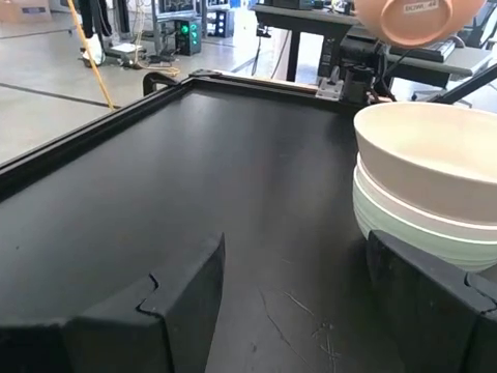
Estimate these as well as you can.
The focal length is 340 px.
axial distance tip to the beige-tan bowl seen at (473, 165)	9 inches.
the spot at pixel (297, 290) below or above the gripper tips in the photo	Below.
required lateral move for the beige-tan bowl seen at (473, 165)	Right.
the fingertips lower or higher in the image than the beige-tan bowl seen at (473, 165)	Lower.
